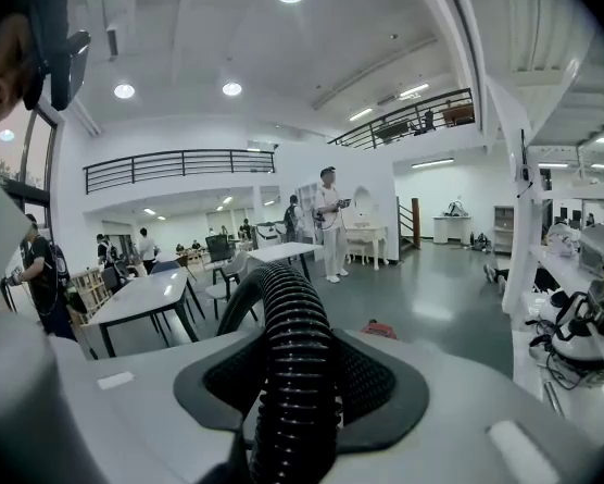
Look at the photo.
the spot at pixel [191, 138] range from camera:
13.7 ft
the spot at pixel [178, 218] camera distance:
20.3 ft
depth to the spot at pixel [379, 177]:
9.8 ft
